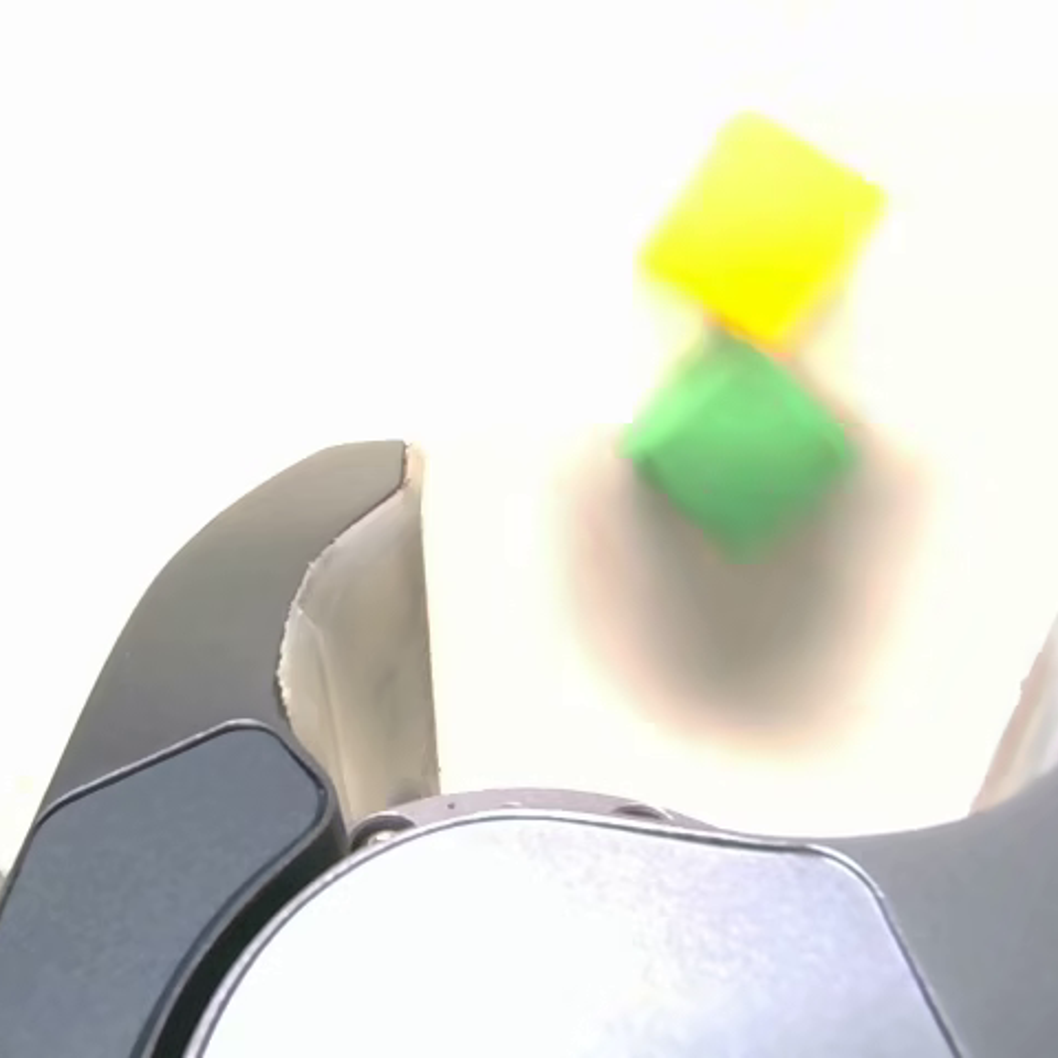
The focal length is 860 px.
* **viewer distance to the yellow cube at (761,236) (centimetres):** 19.0
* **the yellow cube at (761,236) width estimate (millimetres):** 39
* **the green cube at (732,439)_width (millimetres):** 50
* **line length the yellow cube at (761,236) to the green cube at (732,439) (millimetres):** 48
